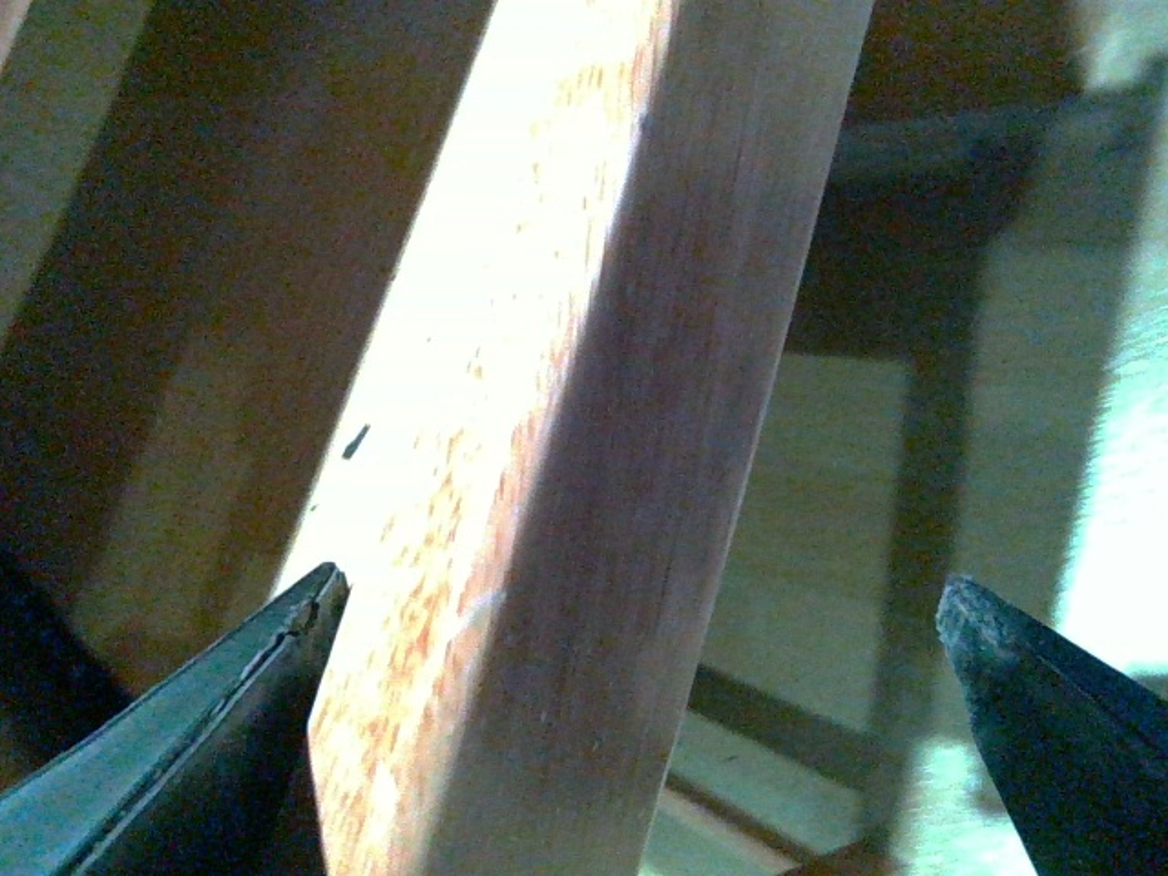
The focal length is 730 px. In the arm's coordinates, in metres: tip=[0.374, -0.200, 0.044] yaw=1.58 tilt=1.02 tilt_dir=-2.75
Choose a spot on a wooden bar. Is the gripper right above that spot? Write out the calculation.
Wooden bar: pixel (603, 457)
Spot straight below the gripper: (647, 601)
Offset right in the picture ~ 0.008 m, after correcting for the viewing angle (in raw pixels, the point is left of the landing spot)
Offset up in the picture ~ 0.011 m
Picture right, in the arm's axes = (cos(yaw), sin(yaw)) = (cos(1.58), sin(1.58)) = (-0.009, 1.000)
Picture up, in the arm's axes = (-sin(yaw), cos(yaw)) = (-1.000, -0.009)
Move = offset right * picture right + offset up * picture up = 0.008 * (-0.009, 1.000) + 0.011 * (-1.000, -0.009) = (-0.011, 0.008) m
New position = tip + move = (0.374, -0.200) + (-0.011, 0.008) = (0.363, -0.192) m
Length of the move = sqrt((-0.011)**2 + 0.008**2) = 0.014 m
Lined up (within 0.02 m)? 0.014 < 0.02, so yes
